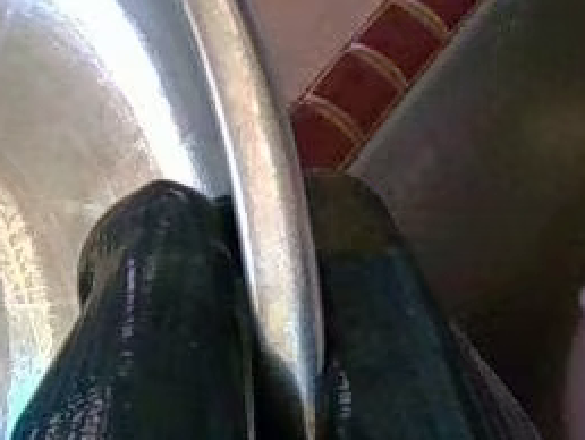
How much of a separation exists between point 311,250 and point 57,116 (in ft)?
0.173

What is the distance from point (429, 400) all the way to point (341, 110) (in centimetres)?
16.2

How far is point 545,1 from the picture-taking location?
0.821 feet

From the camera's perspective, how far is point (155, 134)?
10.2 cm

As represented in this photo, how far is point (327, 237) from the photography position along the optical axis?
0.242 ft

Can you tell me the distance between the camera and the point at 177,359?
0.205 ft

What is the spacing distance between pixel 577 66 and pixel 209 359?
22.0cm

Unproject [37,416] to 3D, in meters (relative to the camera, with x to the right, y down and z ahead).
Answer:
(-0.018, 0.014, 0.062)

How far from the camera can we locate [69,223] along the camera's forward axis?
109 mm

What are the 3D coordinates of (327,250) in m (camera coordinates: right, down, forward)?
(0.003, 0.002, 0.073)

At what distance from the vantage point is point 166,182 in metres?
0.078

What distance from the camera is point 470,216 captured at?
24.5cm

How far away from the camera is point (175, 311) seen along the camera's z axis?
65mm

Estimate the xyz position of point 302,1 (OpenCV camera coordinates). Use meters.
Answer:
(0.002, -0.062, 0.255)

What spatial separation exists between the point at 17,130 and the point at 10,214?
1.1 cm

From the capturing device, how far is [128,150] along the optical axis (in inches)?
4.11
